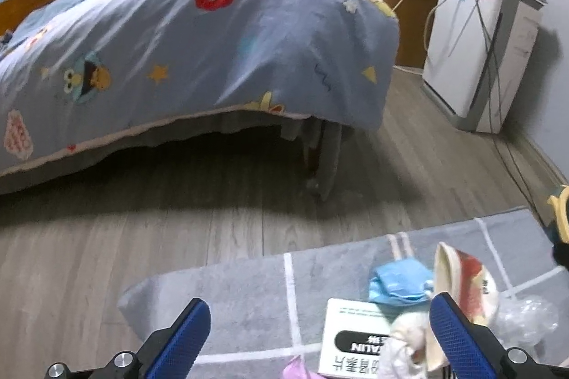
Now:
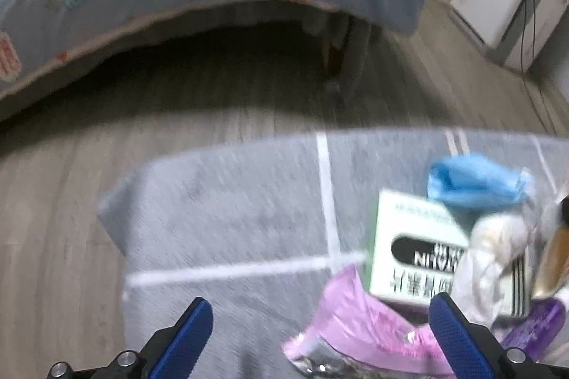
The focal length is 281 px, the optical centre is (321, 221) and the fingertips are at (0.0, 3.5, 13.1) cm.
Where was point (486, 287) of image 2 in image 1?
[400, 365]
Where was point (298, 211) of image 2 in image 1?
[271, 315]
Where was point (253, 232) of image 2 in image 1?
[239, 331]
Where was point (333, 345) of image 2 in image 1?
out of view
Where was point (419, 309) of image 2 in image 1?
out of view
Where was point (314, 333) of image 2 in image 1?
out of view
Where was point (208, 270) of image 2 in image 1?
[208, 357]
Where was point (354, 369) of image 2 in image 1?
out of view
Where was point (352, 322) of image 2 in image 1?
out of view
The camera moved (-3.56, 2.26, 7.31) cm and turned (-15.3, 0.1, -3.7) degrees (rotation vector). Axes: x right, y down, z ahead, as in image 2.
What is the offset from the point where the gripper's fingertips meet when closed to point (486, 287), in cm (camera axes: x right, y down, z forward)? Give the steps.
In image 1: (400, 365)
Lens distortion: too large to triangulate
Depth ≈ 13.2 cm
Right of the camera ≈ 9.1 cm
Down from the camera ≈ 3.6 cm
Offset = (right, down, depth) - fingertips = (9.1, 3.6, 13.2) - (0.0, 3.5, 13.1) = (9.1, 0.1, 0.1) cm
Would closing now pinch that exact spot? no
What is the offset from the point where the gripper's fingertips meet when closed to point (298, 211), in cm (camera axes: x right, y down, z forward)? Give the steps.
In image 1: (271, 315)
Lens distortion: too large to triangulate
Depth ≈ 18.5 cm
Right of the camera = (x - centre x) * depth / focal length = (298 - 321) * 18.5 / 281 = -1.5 cm
Down from the camera = (y - centre y) * depth / focal length = (211 - 221) * 18.5 / 281 = -0.7 cm
Offset = (right, down, depth) - fingertips = (-1.5, -0.7, 18.5) - (0.0, 3.5, 13.1) = (-1.5, -4.2, 5.4) cm
Would closing now pinch that exact spot? no
